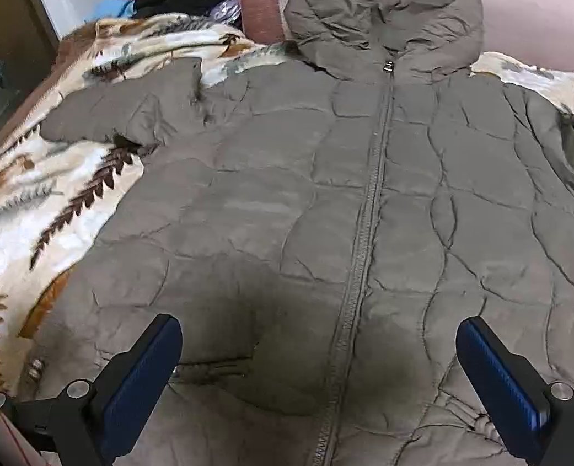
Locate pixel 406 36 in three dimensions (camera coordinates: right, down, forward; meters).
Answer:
(0.171, -0.292, 0.417)

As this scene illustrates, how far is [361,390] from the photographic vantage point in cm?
18.9

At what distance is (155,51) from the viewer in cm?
55.8

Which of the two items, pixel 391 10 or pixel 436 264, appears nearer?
pixel 436 264

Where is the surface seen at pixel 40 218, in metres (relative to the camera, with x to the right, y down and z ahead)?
(-0.342, -0.016, 0.377)

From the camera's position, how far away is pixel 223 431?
186mm

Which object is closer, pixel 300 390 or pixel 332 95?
pixel 300 390

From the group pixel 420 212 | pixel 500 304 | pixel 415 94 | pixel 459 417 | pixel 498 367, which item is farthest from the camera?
pixel 415 94

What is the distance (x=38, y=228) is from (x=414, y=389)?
1.517 ft

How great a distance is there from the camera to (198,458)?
17.7 cm

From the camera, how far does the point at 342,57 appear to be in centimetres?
39.3

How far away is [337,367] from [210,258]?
0.127 metres

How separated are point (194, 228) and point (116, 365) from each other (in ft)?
0.674

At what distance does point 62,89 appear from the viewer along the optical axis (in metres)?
0.596

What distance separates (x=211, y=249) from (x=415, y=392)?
183 millimetres

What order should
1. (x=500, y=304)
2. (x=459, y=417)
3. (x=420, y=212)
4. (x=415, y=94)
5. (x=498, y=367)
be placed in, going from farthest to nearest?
(x=415, y=94) → (x=420, y=212) → (x=500, y=304) → (x=459, y=417) → (x=498, y=367)

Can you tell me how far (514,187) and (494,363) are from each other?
0.255 m

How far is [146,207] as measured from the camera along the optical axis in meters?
0.304

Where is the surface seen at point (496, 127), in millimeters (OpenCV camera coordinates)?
(229, -116, 307)

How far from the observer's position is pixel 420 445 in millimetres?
158

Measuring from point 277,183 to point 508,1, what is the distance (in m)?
0.512

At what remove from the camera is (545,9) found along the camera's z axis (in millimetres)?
355

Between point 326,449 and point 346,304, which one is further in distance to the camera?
point 346,304
